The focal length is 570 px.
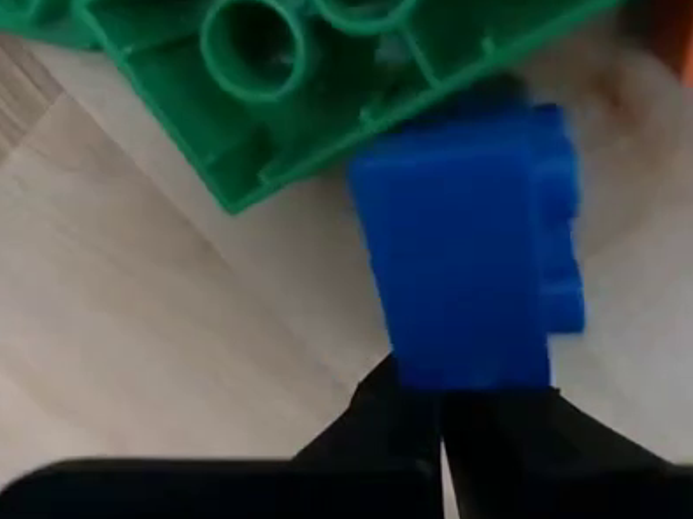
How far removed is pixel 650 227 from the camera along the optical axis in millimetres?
76

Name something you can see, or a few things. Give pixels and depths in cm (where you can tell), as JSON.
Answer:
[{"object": "small blue block", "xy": [474, 248], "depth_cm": 7.0}, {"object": "overturned green block", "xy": [406, 28]}]

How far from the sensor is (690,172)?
2.82 inches

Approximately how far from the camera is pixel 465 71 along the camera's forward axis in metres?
0.064

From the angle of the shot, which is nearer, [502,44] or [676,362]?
[502,44]

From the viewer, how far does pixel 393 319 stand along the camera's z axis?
77mm

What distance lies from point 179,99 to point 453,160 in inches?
1.41

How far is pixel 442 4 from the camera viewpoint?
0.065 m

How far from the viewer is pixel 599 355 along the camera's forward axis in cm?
8.8

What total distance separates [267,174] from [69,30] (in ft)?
0.111

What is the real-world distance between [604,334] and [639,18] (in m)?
0.046

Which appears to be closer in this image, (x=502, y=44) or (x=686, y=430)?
(x=502, y=44)

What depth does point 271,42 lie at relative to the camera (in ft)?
0.246

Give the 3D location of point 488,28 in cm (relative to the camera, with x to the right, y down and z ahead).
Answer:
(1.7, -2.7, 6.4)

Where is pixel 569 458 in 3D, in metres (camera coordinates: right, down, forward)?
(0.023, 0.021, 0.058)

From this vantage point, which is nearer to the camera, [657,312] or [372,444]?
[372,444]

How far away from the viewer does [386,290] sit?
0.075 m
